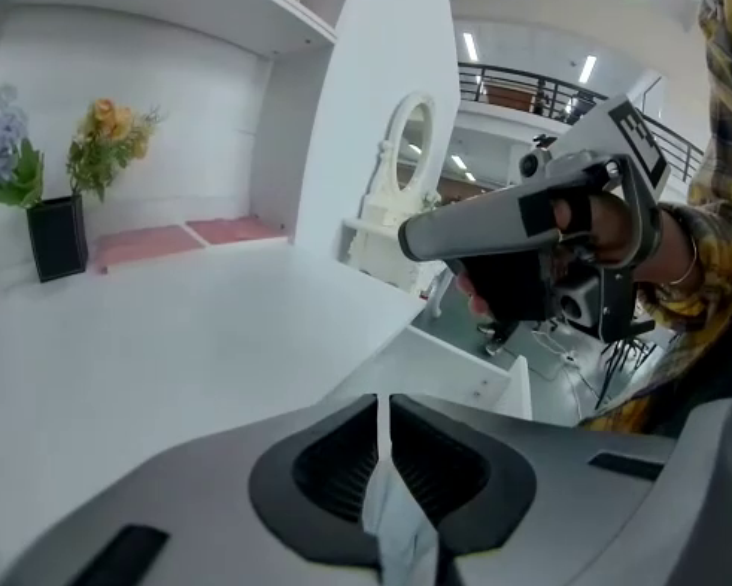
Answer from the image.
Operator: Could you estimate how far the point at [431, 360] is from the camera?
A) 40 cm
B) 82 cm
Robot: A)
Operator: The point at [284, 316] is further than the point at [556, 298] by how much?
A) 39 cm
B) 24 cm
C) 15 cm
Robot: C)
Operator: What is the direct line distance between the point at [193, 209] and the point at [556, 298]?
A) 71 cm
B) 468 cm
C) 133 cm
D) 250 cm
Robot: A)
Operator: What's the range from the camera to the point at [210, 130]?
A) 64 cm
B) 43 cm
C) 28 cm
Robot: B)
Operator: Which has more distance from the camera: the point at [532, 245] or the point at [193, 209]?
A) the point at [193, 209]
B) the point at [532, 245]
Robot: A)
Operator: So how far away from us is the point at [552, 312] in this picture?
A) 9 cm
B) 13 cm
Robot: B)
